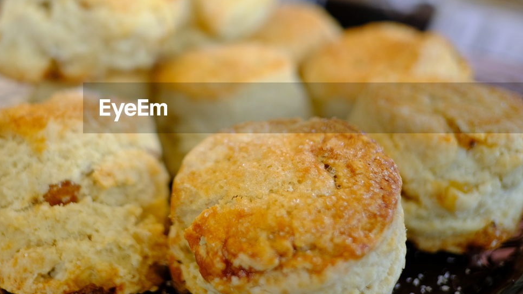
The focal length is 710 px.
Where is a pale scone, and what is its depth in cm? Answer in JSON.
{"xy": [287, 226], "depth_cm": 18.0}
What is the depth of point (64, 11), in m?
0.250
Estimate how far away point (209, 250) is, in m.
0.182
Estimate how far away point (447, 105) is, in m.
0.218
